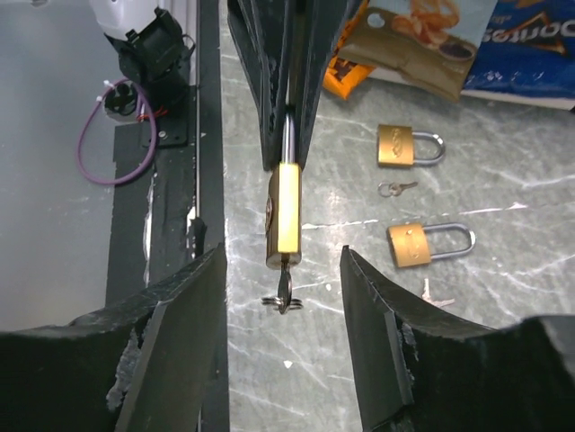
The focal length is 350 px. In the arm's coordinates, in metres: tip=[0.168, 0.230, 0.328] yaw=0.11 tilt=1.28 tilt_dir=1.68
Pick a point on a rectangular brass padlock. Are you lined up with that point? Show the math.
Rectangular brass padlock: pixel (284, 191)
Spot straight below the gripper: (281, 258)
Error right in the picture ≈ 0.002 m
Error up in the picture ≈ 0.013 m
Picture right, in the arm's axes = (cos(yaw), sin(yaw)) = (cos(0.11), sin(0.11)) = (0.994, 0.110)
Picture up, in the arm's axes = (-sin(yaw), cos(yaw)) = (-0.110, 0.994)
Move = error right · picture right + error up · picture up = 0.002 · (0.994, 0.110) + 0.013 · (-0.110, 0.994) = (0.001, 0.013) m
New position = tip + move = (0.168, 0.230) + (0.001, 0.013) = (0.169, 0.243) m
Length of the move = √(0.001² + 0.013²) = 0.013 m
Lined up (within 0.02 m)? 0.013 < 0.02, so yes
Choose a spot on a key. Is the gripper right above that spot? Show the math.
Key: pixel (388, 189)
Spot straight below the gripper: (281, 258)
Error right in the picture ≈ 0.137 m
Error up in the picture ≈ 0.192 m
Picture right, in the arm's axes = (cos(yaw), sin(yaw)) = (cos(0.11), sin(0.11)) = (0.994, 0.110)
Picture up, in the arm's axes = (-sin(yaw), cos(yaw)) = (-0.110, 0.994)
Move = error right · picture right + error up · picture up = 0.137 · (0.994, 0.110) + 0.192 · (-0.110, 0.994) = (0.115, 0.206) m
New position = tip + move = (0.168, 0.230) + (0.115, 0.206) = (0.283, 0.436) m
Length of the move = √(0.115² + 0.206²) = 0.236 m
Lined up (within 0.02 m)? 0.236 ≥ 0.02, so no
